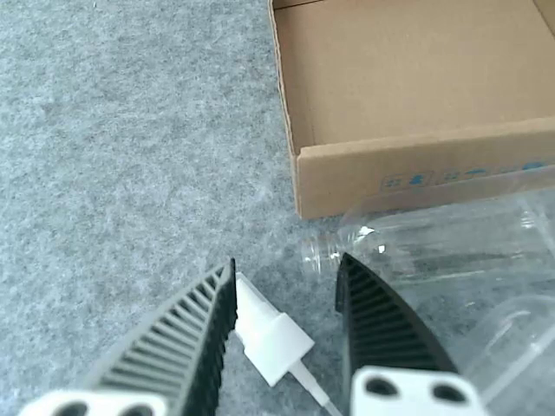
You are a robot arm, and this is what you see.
Prompt: From the camera, how far is pixel (280, 389)?
A: 9.9 cm B: 3.0 cm C: 5.5 cm D: 17.8 cm
Response: D

Prompt: Let me check the distance from pixel (210, 337) to pixel (535, 25).
A: 26.4 cm B: 12.8 cm
Response: A

Prompt: How far off is pixel (210, 337) from whoever took this picture?
A: 3.7 cm B: 9.1 cm C: 5.9 cm
Response: B

Prompt: Quick one: depth of pixel (275, 275)?
A: 9.5 cm B: 4.6 cm C: 19.7 cm
Response: C

